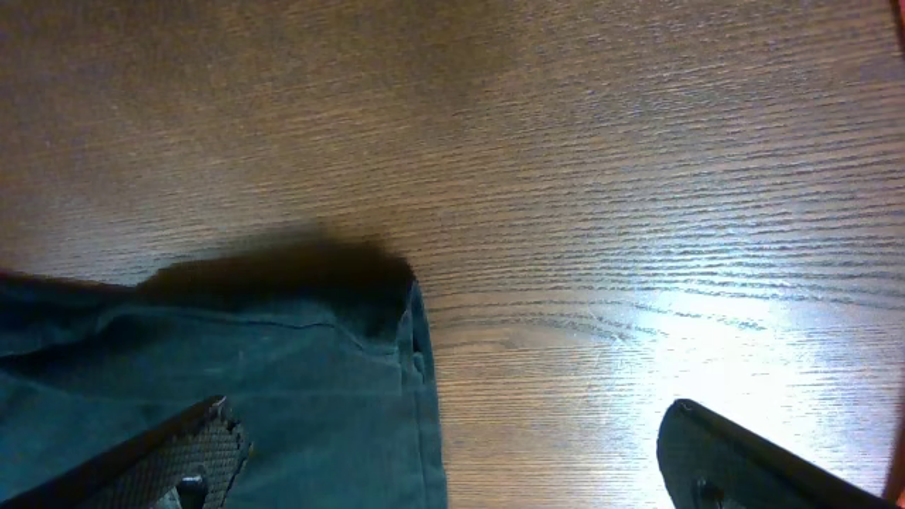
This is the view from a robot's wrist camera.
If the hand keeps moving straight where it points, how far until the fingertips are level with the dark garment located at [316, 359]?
9.7 centimetres
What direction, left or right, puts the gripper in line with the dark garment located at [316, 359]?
left
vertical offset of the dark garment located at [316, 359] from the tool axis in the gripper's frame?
6.0 centimetres down
